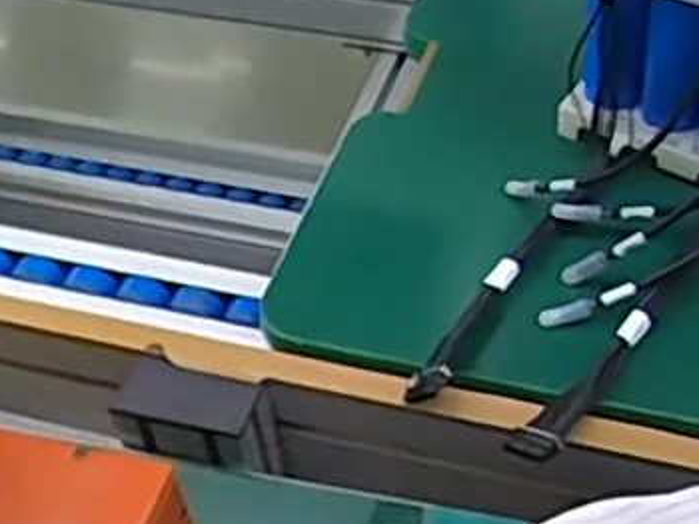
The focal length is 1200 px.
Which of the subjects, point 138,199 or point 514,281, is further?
point 138,199

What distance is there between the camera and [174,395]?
27.40 inches

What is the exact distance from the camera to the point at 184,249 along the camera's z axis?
136.9cm

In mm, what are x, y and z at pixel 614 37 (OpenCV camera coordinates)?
(164, -139, 730)

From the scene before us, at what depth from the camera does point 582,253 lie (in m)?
0.720

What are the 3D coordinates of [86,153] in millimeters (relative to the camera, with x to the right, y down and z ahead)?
(-308, -129, 1433)

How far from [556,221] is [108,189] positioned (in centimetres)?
79.2

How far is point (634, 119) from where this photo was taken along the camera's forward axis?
0.775 metres

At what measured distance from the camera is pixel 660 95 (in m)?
0.759

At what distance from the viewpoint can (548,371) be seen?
0.670 meters

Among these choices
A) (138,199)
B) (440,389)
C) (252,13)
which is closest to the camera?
(440,389)

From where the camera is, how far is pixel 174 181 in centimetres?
140.2

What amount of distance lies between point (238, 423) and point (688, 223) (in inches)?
11.53

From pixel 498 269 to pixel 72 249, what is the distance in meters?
0.290

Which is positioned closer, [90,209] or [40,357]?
[40,357]

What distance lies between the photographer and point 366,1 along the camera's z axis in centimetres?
105.9

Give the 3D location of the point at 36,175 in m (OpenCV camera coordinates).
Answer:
(-0.365, -0.103, 1.434)

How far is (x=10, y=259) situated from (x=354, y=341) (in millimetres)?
252

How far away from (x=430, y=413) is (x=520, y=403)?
50 millimetres

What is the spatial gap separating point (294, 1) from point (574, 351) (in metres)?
0.530

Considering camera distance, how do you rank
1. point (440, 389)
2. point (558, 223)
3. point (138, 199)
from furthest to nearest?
point (138, 199) → point (558, 223) → point (440, 389)

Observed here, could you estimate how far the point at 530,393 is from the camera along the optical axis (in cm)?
66.4
